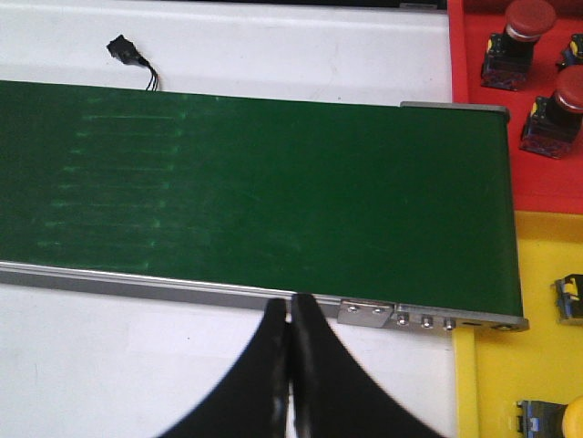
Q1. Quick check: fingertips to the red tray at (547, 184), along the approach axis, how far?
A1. About 26.5cm, forward only.

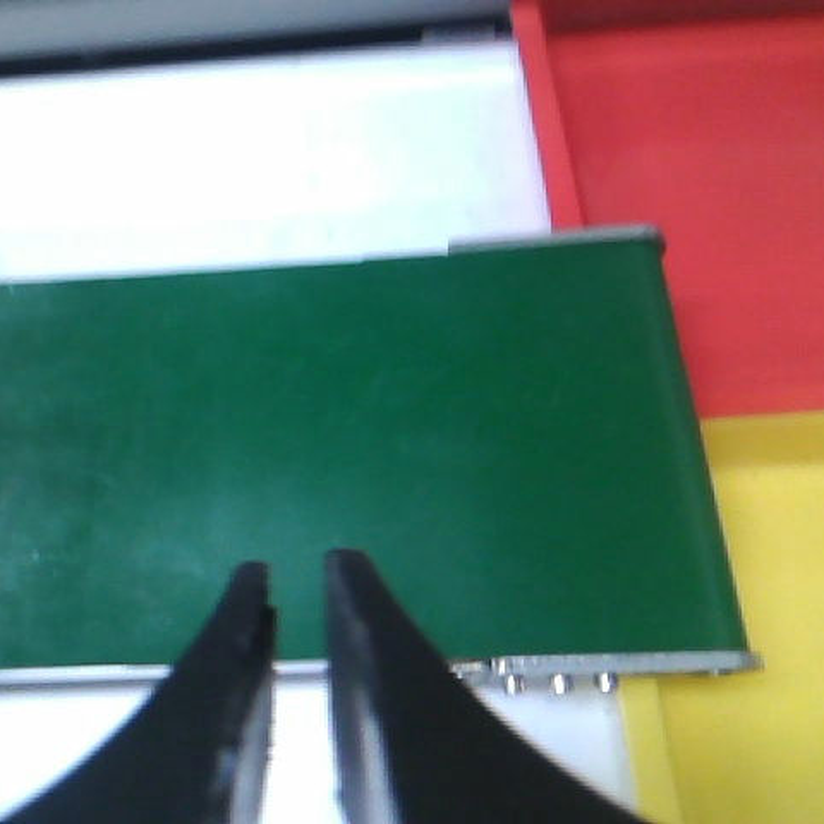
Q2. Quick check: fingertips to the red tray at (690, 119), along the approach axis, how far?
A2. About 33.3cm, forward only.

